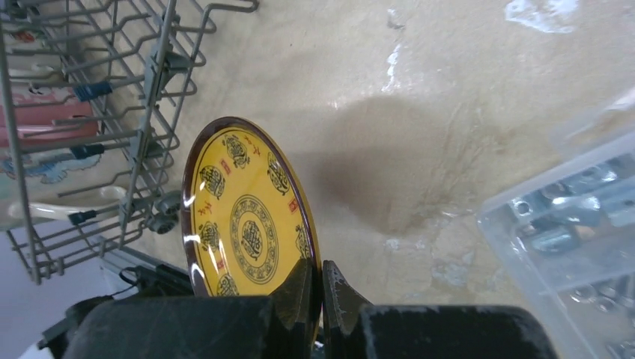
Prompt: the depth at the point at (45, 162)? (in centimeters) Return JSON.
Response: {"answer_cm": 35.0}

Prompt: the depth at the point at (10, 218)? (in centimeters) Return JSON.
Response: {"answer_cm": 33.0}

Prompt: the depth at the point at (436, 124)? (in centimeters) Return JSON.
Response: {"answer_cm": 20.3}

